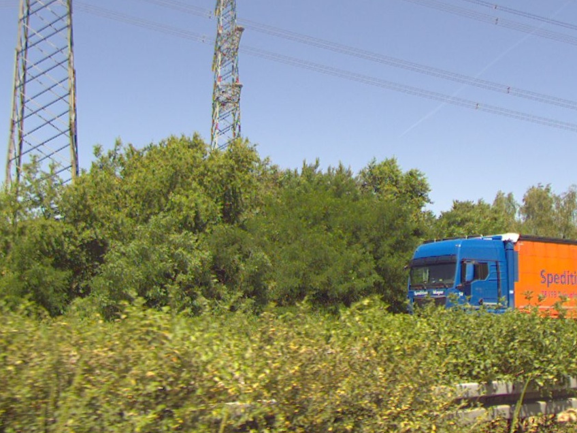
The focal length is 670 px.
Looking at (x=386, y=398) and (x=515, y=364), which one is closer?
(x=386, y=398)

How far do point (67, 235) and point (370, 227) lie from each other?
1548 cm

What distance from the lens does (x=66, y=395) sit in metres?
3.39

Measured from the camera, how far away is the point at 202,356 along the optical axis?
13.6 feet

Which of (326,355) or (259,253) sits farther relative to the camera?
(259,253)

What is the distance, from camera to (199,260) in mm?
28312

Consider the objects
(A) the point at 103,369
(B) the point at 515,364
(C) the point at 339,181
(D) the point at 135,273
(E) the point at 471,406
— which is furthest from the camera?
(C) the point at 339,181

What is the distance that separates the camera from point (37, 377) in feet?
10.5

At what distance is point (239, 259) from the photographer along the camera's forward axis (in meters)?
30.0

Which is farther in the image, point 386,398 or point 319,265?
point 319,265

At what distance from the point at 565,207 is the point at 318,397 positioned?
58851 millimetres

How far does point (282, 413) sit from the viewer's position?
13.3ft

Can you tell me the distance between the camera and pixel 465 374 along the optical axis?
5282 millimetres

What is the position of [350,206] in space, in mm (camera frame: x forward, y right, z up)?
(37709, 3369, 480)

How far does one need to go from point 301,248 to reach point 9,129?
73.9ft

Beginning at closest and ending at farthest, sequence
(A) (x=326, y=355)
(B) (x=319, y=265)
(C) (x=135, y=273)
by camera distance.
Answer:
(A) (x=326, y=355)
(C) (x=135, y=273)
(B) (x=319, y=265)

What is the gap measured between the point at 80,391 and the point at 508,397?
3.66 m

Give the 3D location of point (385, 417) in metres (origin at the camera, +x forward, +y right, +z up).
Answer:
(4.43, 0.65, -1.29)

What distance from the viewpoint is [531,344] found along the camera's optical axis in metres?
5.59

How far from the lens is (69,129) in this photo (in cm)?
4342

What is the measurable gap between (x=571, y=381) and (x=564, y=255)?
2153 centimetres

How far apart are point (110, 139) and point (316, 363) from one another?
41754 mm

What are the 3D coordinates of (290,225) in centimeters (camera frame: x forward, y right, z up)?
(3331, 7, -41)
